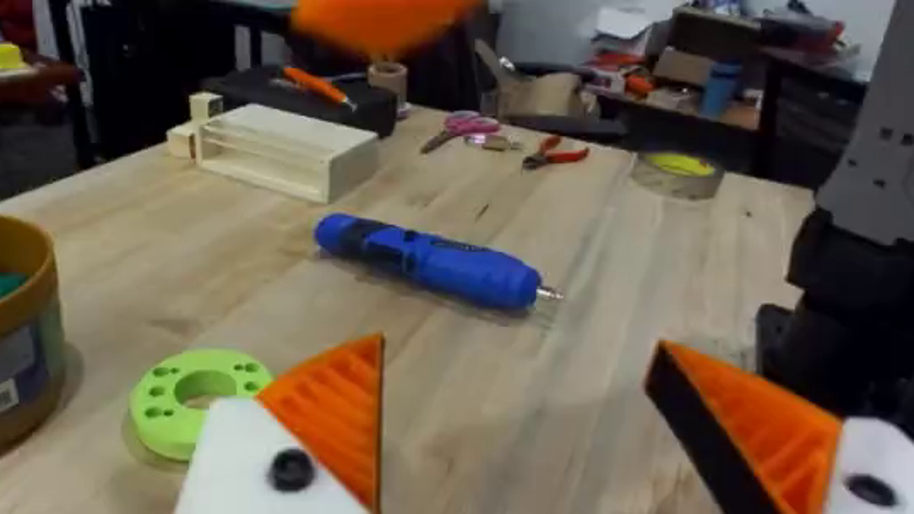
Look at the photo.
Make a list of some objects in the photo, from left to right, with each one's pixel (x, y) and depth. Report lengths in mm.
- green plastic ring: [167, 405], 370 mm
- wooden box: [310, 159], 667 mm
- orange pen: [325, 89], 800 mm
- black case: [377, 108], 815 mm
- tape roll: [388, 75], 921 mm
- pink scissors: [465, 123], 933 mm
- blue electric screwdriver: [484, 276], 501 mm
- red pliers: [547, 154], 842 mm
- tape roll: [674, 174], 761 mm
- blue cup: [720, 87], 1818 mm

